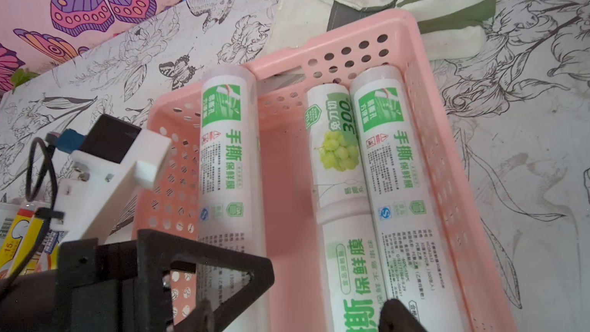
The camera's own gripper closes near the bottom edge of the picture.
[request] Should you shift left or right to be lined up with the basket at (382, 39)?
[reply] Right.
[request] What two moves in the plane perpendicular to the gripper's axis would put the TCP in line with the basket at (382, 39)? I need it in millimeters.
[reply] 68 millimeters to the right / 80 millimeters up.
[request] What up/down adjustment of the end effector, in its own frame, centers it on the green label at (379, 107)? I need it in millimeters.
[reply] 34 millimeters up.
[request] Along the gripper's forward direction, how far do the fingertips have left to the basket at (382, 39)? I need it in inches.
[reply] 6.8 inches.
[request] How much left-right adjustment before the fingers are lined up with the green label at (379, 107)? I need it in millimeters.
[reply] 66 millimeters to the right.
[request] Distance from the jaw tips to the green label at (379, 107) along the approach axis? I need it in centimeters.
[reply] 14.9 centimeters.
